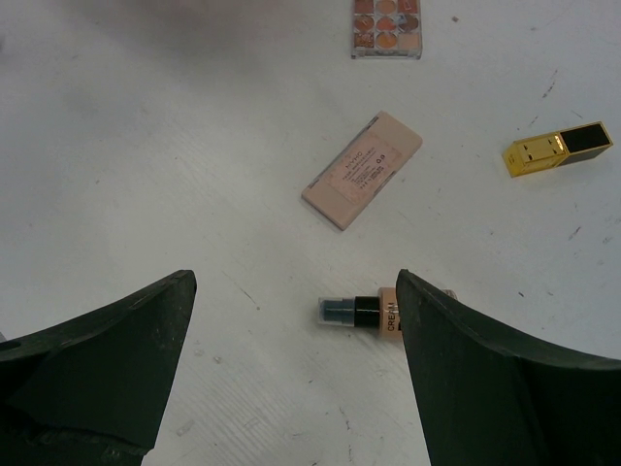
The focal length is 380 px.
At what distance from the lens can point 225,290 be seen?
0.30 meters

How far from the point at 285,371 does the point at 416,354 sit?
17.6 cm

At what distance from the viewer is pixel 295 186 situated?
1.061 ft

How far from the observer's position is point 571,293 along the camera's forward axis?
28.6cm

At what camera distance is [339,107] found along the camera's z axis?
1.127 feet

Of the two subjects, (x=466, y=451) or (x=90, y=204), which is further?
(x=90, y=204)

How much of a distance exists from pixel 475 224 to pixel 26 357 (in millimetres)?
303

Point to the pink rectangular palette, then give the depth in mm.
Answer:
[362,170], 313 mm

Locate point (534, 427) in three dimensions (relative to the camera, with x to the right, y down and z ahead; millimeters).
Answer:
(36, 31, 61)

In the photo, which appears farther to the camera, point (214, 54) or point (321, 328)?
point (214, 54)

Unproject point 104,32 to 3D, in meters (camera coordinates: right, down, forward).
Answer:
(-0.210, -0.210, 0.383)

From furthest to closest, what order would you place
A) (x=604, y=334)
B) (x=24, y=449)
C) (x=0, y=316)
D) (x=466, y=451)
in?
(x=0, y=316) → (x=604, y=334) → (x=466, y=451) → (x=24, y=449)

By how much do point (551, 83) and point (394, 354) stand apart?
0.921ft

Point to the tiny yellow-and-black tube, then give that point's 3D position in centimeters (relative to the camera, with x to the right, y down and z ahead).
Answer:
(558, 149), at (19.6, -7.1, 29.7)

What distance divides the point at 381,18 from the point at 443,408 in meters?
0.37

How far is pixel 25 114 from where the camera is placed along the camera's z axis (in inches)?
14.13

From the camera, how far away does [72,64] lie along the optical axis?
0.37m

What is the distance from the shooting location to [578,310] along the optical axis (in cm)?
28.2

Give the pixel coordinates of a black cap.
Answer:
(374, 311)

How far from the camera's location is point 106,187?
0.33 meters
